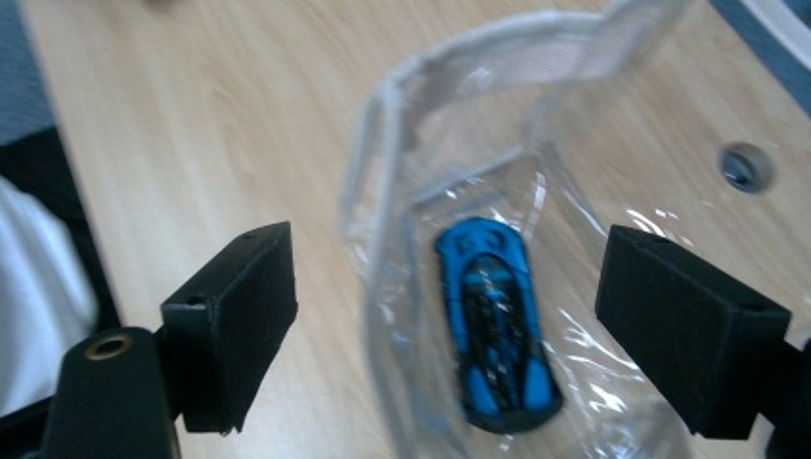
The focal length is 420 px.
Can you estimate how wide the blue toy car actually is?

6.4cm

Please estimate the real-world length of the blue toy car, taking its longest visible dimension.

15.1cm

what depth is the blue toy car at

29.1cm

